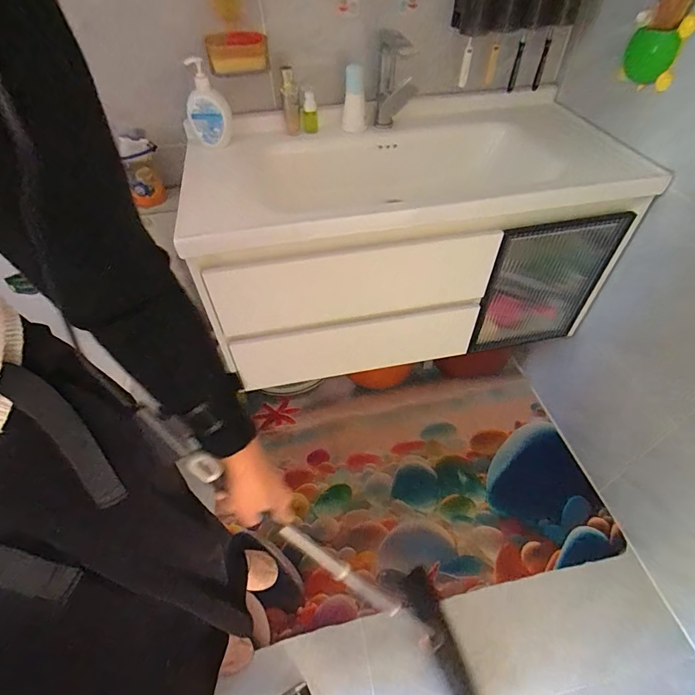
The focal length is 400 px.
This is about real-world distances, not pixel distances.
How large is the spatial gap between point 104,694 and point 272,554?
574mm

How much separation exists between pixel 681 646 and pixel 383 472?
82.6 cm

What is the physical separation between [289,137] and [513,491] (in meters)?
1.234

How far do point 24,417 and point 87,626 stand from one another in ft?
1.099

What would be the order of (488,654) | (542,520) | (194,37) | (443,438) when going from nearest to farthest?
(194,37)
(488,654)
(542,520)
(443,438)

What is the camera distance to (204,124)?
0.942 metres

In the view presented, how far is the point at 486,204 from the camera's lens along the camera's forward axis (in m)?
0.773

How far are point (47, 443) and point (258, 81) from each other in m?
0.967

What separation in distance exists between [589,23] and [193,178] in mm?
978

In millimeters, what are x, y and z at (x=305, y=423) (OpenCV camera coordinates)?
(-150, 273, 1420)

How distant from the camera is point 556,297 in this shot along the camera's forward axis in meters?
1.111

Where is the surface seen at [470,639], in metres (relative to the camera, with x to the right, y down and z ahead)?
(0.319, 0.757, 1.024)

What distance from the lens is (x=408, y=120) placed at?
42.10 inches

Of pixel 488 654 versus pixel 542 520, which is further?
pixel 542 520

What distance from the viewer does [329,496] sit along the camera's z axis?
1234mm

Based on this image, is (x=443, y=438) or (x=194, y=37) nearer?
(x=194, y=37)

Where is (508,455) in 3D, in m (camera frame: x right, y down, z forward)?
(0.535, 0.358, 1.311)

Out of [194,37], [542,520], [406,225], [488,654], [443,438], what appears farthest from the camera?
[443,438]

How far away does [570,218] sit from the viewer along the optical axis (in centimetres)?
86.7

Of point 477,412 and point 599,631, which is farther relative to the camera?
point 477,412

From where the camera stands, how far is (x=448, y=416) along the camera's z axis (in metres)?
1.403

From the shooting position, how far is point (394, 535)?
1.156 metres

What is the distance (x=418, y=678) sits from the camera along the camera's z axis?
3.033 ft
